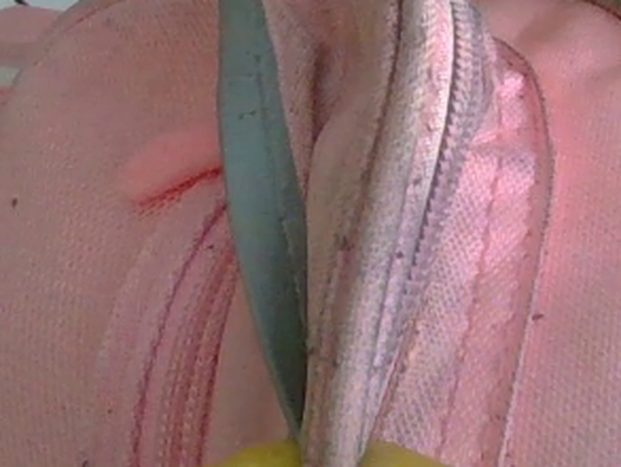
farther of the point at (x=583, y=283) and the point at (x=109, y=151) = point at (x=109, y=151)
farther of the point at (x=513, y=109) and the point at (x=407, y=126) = point at (x=513, y=109)
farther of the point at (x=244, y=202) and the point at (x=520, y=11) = point at (x=520, y=11)
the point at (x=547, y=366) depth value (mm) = 107
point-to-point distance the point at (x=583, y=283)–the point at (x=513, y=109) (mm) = 29
